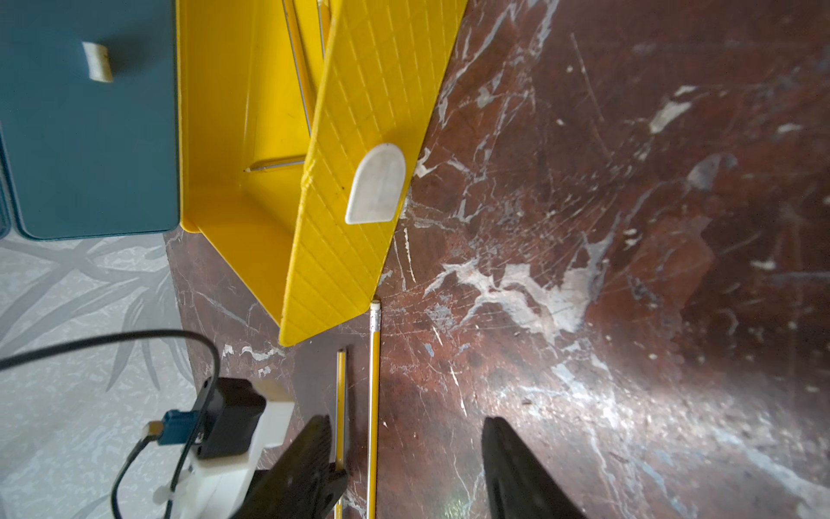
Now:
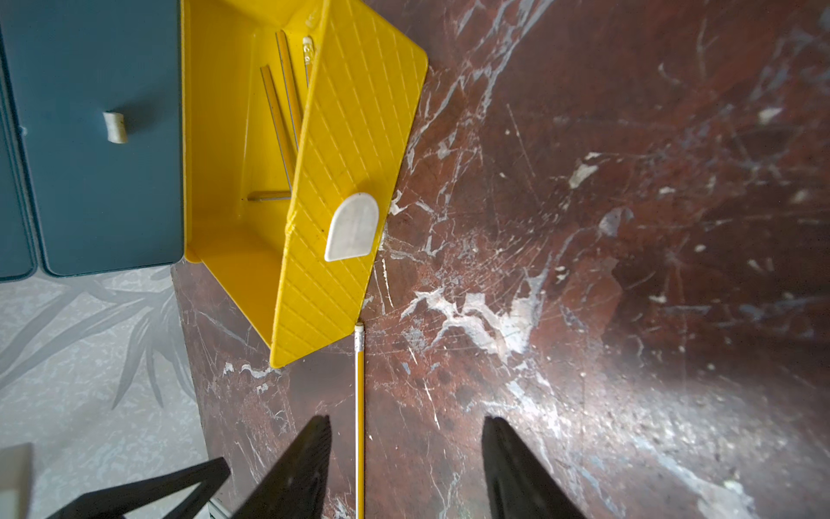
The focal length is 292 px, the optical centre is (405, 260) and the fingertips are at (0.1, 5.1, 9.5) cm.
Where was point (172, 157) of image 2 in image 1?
[166, 107]
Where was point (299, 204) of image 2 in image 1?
[319, 151]
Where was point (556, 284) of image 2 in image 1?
[624, 251]
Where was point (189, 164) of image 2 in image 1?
[186, 118]
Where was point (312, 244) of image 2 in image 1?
[330, 203]
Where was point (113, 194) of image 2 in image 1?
[97, 145]
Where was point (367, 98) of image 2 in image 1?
[402, 23]
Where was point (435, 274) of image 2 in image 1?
[468, 244]
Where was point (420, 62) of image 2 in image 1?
out of view
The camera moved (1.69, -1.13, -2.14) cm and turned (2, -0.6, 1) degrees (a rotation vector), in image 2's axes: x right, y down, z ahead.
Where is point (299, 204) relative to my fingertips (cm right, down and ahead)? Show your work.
In image 1: (319, 151)
Lens distortion: small
With the camera's turn undone = (319, 151) rotated by (-2, 0.6, -1) degrees = (322, 164)
Shift in y = 164 − 204 = -40 px
Pixels from centre = 164 − 260 = -96 px
Depth = (focal length × move down − pixels from centre × move ahead) ÷ shift = (292 × (-1.13) − (-96) × (-2.14)) ÷ (-40) = (-329.96 − 205.44) ÷ (-40) = -535.4 ÷ (-40) = 13.4 cm
Right of the camera ≈ -4.8 cm
Down from the camera ≈ -2.4 cm
Offset = (right, down, depth) − fingertips = (-4.8, -2.4, 13.4) − (0.1, 5.1, 9.5) = (-4.9, -7.5, 3.9) cm
Would closing now pinch that exact spot? no
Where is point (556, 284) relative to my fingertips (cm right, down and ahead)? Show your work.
In image 1: (624, 251)
Lens distortion: small
With the camera's turn undone = (624, 251) rotated by (-2, 0.6, -1) degrees = (629, 257)
Shift in x = 629 − 556 = 73 px
Pixels from centre = 629 − 405 = 224 px
Depth = (focal length × move right − pixels from centre × move ahead) ÷ shift = (292 × 1.69 − 224 × (-2.14)) ÷ 73 = (493.48 − (-479.36)) ÷ 73 = 972.84 ÷ 73 = 13.3 cm
Right of the camera = (x − centre x) × depth ÷ focal length = (556 − 405) × 13.3 ÷ 292 = 6.9 cm
Down from the camera = (y − centre y) × depth ÷ focal length = (284 − 260) × 13.3 ÷ 292 = 1.1 cm
Offset = (right, down, depth) − fingertips = (6.9, 1.1, 13.3) − (0.1, 5.1, 9.5) = (6.8, -4.0, 3.8) cm
Would closing now pinch that exact spot? no
